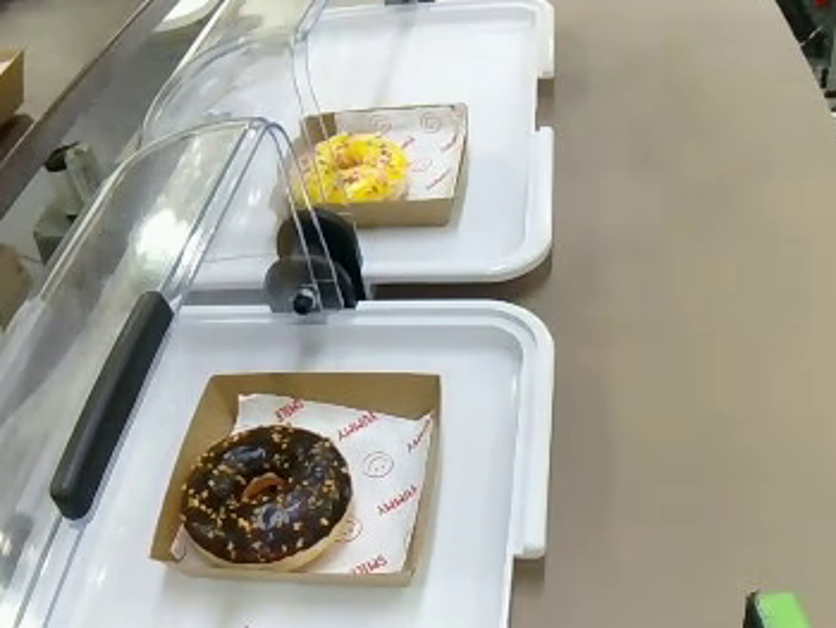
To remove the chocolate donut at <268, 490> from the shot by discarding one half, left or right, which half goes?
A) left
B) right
A)
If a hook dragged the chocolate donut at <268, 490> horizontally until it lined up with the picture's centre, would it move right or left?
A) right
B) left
A)
